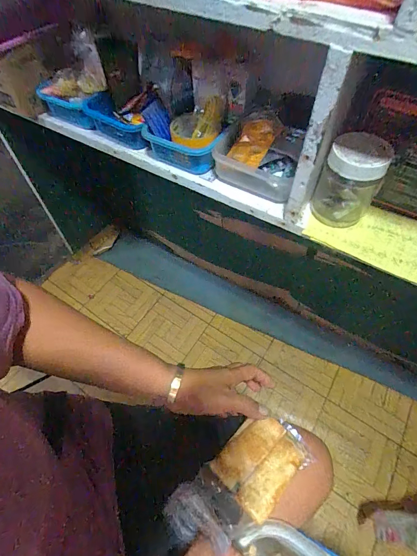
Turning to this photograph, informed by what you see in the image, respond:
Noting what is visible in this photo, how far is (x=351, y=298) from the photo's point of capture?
3.271 ft

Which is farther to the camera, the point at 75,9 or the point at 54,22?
the point at 54,22

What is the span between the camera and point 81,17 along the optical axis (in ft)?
1.50

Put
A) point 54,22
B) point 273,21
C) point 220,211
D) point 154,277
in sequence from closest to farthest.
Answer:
point 273,21, point 54,22, point 220,211, point 154,277

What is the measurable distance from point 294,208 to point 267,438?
0.30m

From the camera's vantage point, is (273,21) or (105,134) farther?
(105,134)

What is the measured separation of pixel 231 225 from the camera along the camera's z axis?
3.125 feet

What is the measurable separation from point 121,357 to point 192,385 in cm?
8.4

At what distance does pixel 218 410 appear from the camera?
0.35 m

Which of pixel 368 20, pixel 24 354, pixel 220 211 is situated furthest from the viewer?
pixel 220 211

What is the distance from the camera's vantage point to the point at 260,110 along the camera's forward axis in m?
0.49

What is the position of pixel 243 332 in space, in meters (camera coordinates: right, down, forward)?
(0.117, 0.185, 1.037)

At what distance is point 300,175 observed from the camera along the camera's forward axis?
37.9 centimetres

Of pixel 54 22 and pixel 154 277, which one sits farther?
pixel 154 277

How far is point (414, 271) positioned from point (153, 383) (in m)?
0.35

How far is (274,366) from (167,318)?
404mm

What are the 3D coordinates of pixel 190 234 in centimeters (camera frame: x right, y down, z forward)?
(-6.1, -14.8, 104.2)

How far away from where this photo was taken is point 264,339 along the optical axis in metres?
1.01

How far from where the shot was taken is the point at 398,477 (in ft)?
2.64

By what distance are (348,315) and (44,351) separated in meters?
0.94

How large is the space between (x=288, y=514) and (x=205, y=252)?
80.7cm

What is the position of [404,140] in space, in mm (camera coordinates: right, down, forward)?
(234, -164, 366)

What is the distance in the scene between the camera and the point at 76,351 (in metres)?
0.33
